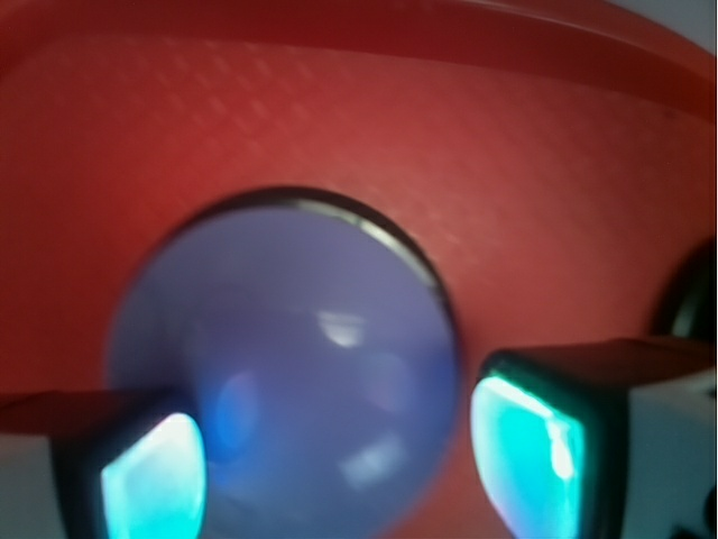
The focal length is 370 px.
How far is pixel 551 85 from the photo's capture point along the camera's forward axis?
0.10 m

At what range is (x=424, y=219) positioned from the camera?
0.334 ft

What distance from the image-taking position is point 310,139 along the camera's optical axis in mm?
100

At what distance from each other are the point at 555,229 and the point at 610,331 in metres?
0.04

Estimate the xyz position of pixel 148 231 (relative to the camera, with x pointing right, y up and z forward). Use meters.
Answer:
(-0.052, 0.012, 0.098)

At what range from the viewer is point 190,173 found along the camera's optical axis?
0.10 metres

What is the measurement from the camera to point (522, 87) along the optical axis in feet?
0.34

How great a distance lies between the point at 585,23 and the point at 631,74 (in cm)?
2.3

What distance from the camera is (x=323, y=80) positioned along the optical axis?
3.91 inches

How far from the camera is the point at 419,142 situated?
0.333 ft

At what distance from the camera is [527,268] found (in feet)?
0.34

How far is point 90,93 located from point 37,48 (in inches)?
0.93

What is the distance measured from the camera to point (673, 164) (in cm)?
10.7

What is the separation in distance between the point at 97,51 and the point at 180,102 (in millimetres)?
29

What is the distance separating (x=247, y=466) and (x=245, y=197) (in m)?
0.07

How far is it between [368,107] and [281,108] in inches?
0.94

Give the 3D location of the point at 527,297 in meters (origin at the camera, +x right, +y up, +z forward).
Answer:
(0.053, -0.006, 0.104)

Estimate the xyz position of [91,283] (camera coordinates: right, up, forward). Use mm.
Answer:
(-68, -2, 97)
